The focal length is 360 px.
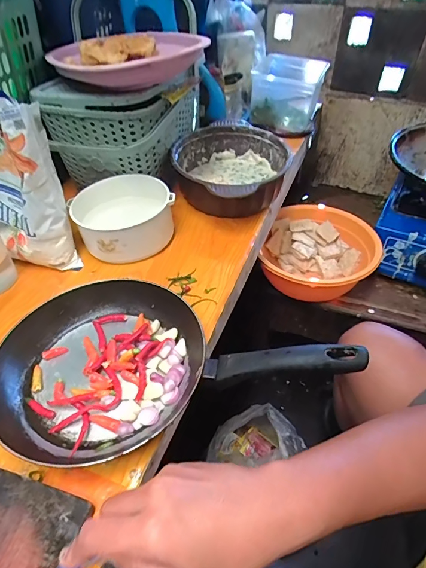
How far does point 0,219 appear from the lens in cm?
55.4

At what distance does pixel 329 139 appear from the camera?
44.26 inches

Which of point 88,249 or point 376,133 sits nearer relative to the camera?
point 88,249

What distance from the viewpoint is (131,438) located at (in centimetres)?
36.3

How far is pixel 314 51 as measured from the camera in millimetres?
1011

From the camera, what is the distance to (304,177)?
1.193 meters

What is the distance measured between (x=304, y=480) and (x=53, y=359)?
1.047 feet

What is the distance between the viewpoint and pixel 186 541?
22.9 centimetres

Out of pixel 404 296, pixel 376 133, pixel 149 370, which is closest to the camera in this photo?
pixel 149 370

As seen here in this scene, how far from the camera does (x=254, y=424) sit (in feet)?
2.878

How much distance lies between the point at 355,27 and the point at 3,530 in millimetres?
1205

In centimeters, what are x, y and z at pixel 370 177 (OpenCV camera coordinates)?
(49.2, -33.1, 112.6)

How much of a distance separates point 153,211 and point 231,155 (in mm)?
219

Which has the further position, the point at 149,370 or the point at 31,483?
the point at 149,370

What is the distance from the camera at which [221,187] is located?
55.9cm

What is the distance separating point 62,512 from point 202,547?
151 mm

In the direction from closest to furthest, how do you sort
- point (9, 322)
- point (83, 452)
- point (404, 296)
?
point (83, 452) → point (9, 322) → point (404, 296)

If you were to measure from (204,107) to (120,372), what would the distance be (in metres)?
0.642

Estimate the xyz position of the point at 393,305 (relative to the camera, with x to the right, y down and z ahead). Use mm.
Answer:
(392, 47, 782)

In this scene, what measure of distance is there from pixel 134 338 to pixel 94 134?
348 mm

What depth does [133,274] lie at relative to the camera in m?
0.539

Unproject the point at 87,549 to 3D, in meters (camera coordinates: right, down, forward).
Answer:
(-0.083, 0.175, 0.237)

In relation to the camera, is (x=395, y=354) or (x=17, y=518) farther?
(x=395, y=354)
